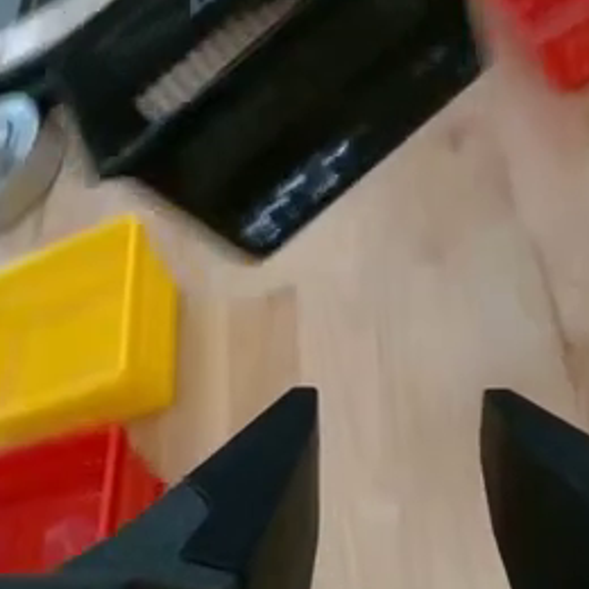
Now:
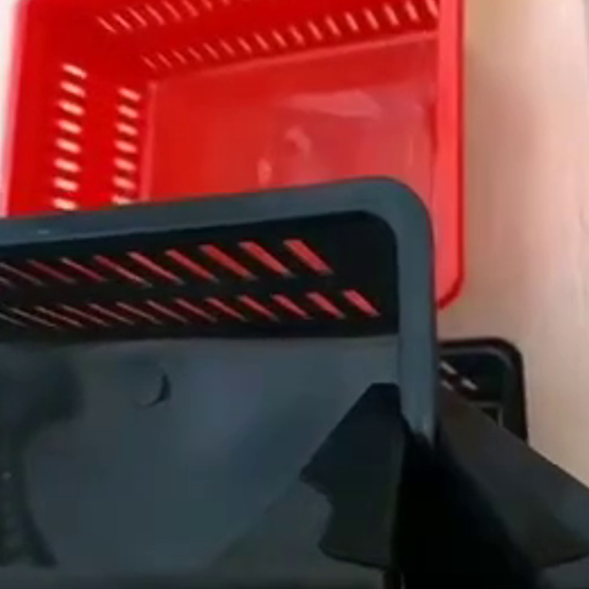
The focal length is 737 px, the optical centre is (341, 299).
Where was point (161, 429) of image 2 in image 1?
out of view
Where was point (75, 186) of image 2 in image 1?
out of view
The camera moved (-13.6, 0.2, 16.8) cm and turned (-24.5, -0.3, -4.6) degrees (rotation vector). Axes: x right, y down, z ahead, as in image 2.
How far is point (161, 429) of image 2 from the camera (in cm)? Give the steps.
In image 1: out of view, so can't triangulate
Estimated depth ≈ 15.5 cm
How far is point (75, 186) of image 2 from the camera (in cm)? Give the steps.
In image 1: out of view, so can't triangulate
Estimated depth ≈ 25.8 cm
